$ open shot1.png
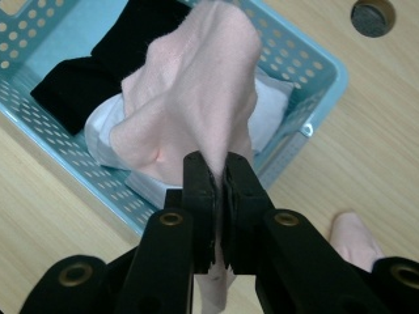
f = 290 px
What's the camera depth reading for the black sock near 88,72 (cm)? 30.0 cm
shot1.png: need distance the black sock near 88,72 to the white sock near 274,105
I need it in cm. 20.1 cm
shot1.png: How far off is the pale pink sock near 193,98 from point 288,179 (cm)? 22.7 cm
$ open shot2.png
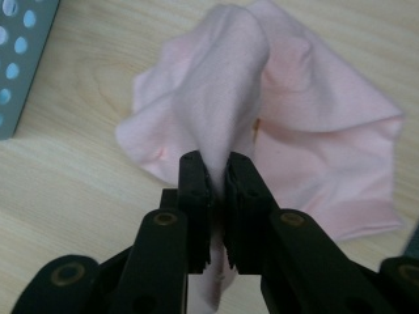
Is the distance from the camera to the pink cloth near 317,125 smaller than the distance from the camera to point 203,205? no
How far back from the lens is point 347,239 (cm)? 17.8 cm
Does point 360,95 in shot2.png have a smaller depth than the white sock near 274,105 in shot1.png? yes
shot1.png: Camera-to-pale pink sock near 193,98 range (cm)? 11.0 cm
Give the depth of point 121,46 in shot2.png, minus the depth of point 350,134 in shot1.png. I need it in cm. -14.9 cm
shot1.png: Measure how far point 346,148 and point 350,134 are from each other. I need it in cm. 1.6 cm
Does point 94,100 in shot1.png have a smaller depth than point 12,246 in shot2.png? no
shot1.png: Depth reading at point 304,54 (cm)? 25.1 cm
